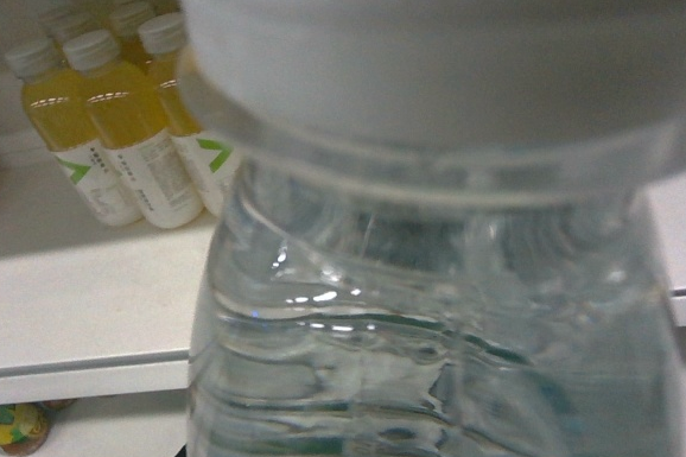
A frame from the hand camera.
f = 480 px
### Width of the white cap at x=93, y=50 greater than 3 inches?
No.

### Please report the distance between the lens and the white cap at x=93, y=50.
14.5 inches.

